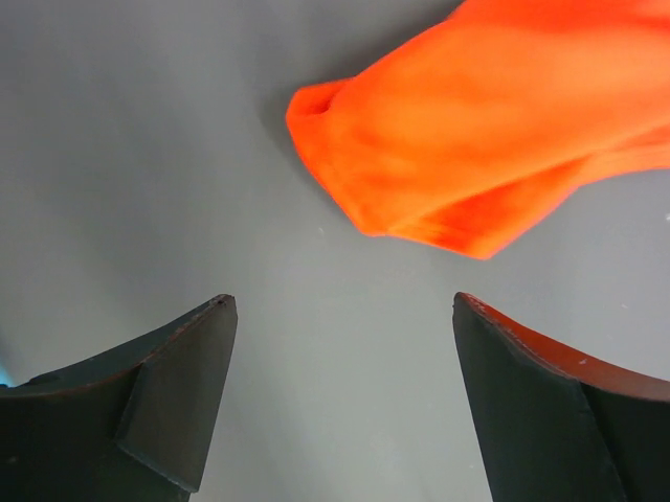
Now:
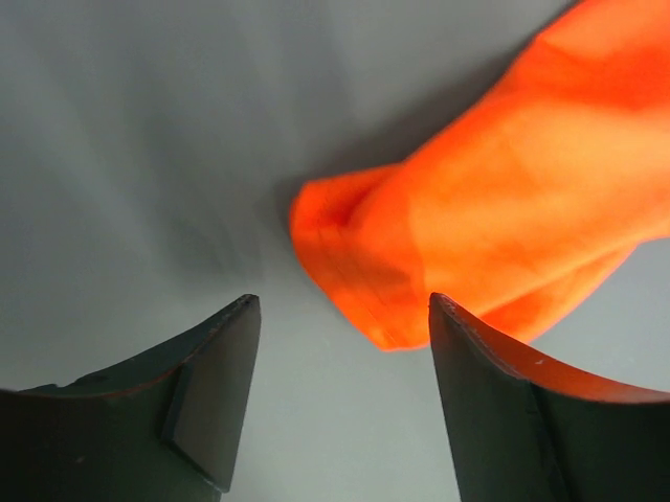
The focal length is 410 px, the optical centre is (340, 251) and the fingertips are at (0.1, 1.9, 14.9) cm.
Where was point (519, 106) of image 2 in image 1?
[462, 27]
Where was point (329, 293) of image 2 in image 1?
[324, 184]
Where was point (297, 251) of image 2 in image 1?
[297, 148]
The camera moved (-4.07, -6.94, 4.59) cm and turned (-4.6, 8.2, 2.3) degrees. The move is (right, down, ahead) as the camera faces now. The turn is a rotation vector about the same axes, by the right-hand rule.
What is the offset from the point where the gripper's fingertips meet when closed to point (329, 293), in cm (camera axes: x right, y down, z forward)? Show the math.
In image 1: (324, 184)
Lens distortion: small
Without the rotation = (324, 184) rotated by (4.6, -8.2, -2.3) degrees = (260, 150)
Disparity in y = 150 - 293 = -143 px
Pixels from centre = 150 - 251 = -101 px
Depth = (focal length * move down - pixels from centre * move ahead) / disparity = (410 * (-6.94) - (-101) * 4.59) / (-143) = (-2845.4 - (-463.59)) / (-143) = -2381.81 / (-143) = 16.7 cm
Right of the camera = (x - centre x) * depth / focal length = (329 - 340) * 16.7 / 410 = -0.4 cm
Down from the camera = (y - centre y) * depth / focal length = (293 - 251) * 16.7 / 410 = 1.7 cm
Offset = (right, down, depth) - fingertips = (-0.4, 1.7, 16.7) - (0.1, 1.9, 14.9) = (-0.5, -0.2, 1.8) cm
If I closed now, would that point be between the fingertips? maybe
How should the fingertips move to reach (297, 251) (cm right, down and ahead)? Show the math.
In image 1: (297, 148)
Lens distortion: small
Without the rotation = (297, 148) rotated by (4.6, -8.2, -2.3) degrees = (229, 112)
Disparity in y = 112 - 251 = -139 px
Pixels from centre = 112 - 251 = -139 px
Depth = (focal length * move down - pixels from centre * move ahead) / disparity = (410 * (-6.94) - (-139) * 4.59) / (-139) = (-2845.4 - (-638.01)) / (-139) = -2207.39 / (-139) = 15.9 cm
Right of the camera = (x - centre x) * depth / focal length = (297 - 340) * 15.9 / 410 = -1.7 cm
Down from the camera = (y - centre y) * depth / focal length = (251 - 251) * 15.9 / 410 = 0.0 cm
Offset = (right, down, depth) - fingertips = (-1.7, 0.0, 15.9) - (0.1, 1.9, 14.9) = (-1.8, -1.9, 1.0) cm
If I closed now, would that point be between the fingertips? no
